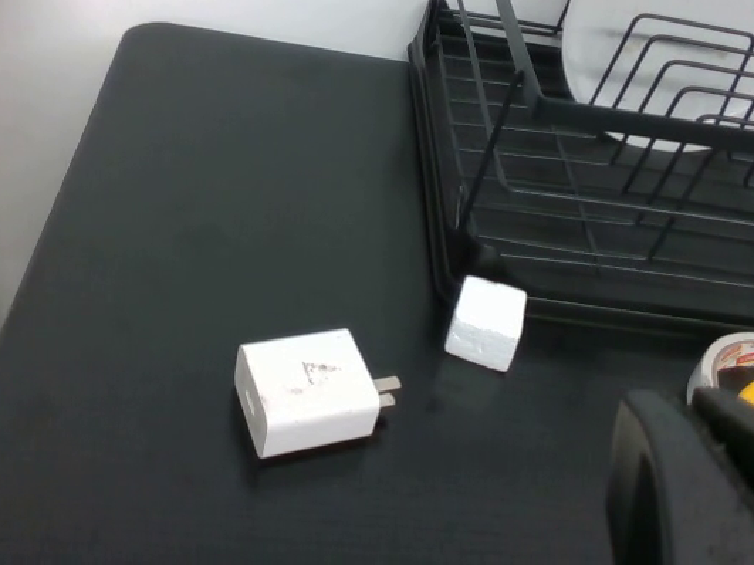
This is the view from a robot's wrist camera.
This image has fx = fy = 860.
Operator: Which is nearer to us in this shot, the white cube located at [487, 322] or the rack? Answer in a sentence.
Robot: The white cube is nearer.
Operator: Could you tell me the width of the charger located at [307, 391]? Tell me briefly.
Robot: Best guess: 6.1 cm.
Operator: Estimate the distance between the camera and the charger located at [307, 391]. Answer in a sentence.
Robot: It's about 37.8 cm away.
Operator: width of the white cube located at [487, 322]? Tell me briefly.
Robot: Somewhere near 3.3 cm.
